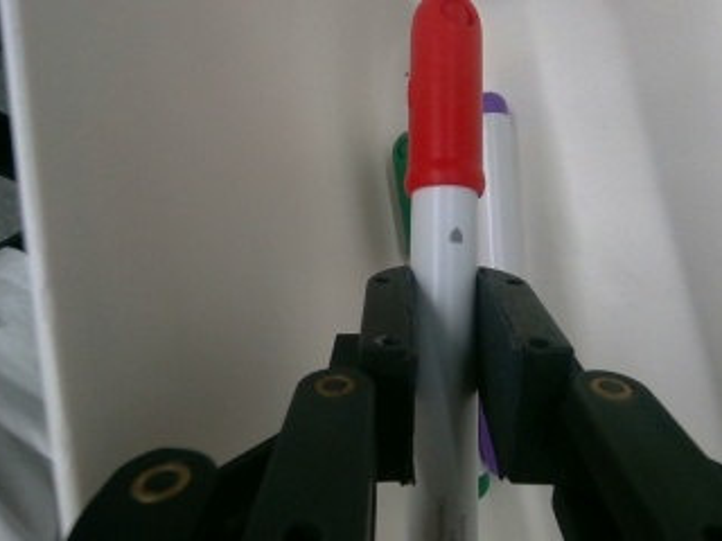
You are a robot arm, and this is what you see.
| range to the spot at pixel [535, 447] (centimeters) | 7.3 |
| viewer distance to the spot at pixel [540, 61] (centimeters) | 17.7 |
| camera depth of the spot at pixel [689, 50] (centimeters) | 16.1 |
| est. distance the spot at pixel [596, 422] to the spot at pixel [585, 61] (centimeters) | 15.6 |
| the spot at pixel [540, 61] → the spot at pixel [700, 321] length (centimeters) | 10.8 |
